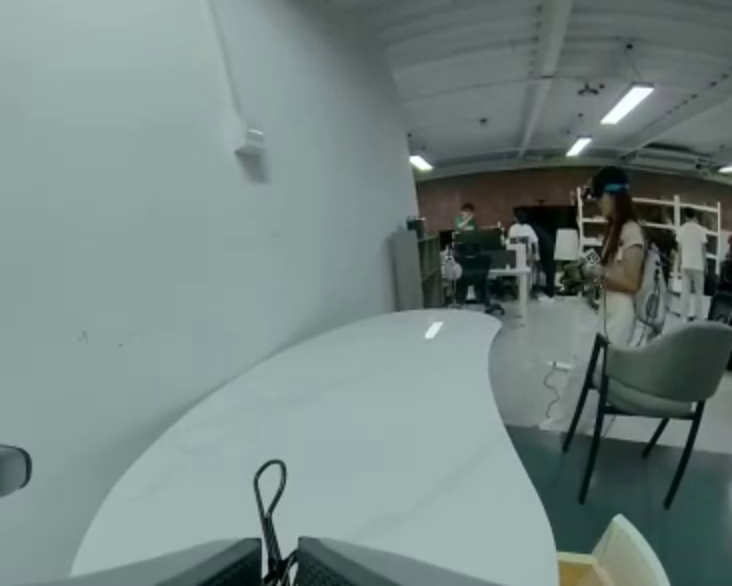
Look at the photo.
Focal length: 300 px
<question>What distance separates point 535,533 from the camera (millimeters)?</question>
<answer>227 mm</answer>
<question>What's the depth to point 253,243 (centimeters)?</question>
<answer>76.4 cm</answer>
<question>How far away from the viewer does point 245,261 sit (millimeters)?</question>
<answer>731 mm</answer>
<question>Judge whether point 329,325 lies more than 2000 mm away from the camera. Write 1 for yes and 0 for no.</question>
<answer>0</answer>
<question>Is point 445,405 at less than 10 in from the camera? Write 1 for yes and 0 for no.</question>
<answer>0</answer>
